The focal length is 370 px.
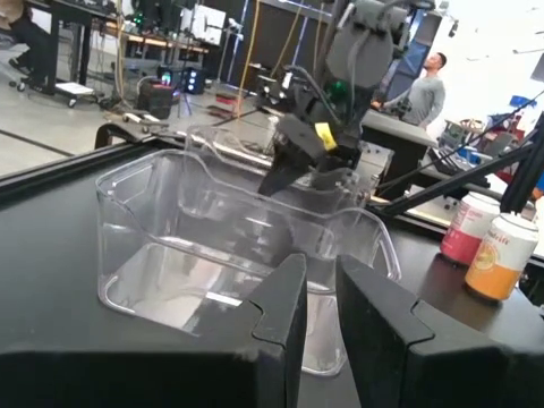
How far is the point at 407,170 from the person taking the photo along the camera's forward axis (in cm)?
123.0

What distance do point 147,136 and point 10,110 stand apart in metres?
3.761

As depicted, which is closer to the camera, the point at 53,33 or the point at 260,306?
the point at 260,306

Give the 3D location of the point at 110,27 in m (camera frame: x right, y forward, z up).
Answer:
(-1.728, 4.032, 1.892)

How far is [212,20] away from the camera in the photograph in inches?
146.96

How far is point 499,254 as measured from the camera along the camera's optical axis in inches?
20.50

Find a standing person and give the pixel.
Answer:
[424,92]

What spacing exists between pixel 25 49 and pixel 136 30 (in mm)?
1642

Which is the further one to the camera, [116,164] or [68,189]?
[116,164]

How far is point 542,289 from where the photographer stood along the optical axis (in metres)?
0.761

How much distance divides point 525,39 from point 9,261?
4.533 m

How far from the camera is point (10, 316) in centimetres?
28.7

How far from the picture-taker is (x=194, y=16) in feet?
12.324

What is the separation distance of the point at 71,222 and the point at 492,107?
14.277 ft

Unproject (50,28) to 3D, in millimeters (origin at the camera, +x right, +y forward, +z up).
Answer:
(-2378, 4070, 1885)

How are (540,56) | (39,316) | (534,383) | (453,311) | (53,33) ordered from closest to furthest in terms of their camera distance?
(534,383)
(39,316)
(453,311)
(540,56)
(53,33)

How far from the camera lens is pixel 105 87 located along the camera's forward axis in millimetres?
4532

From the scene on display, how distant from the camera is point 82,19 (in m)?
3.875
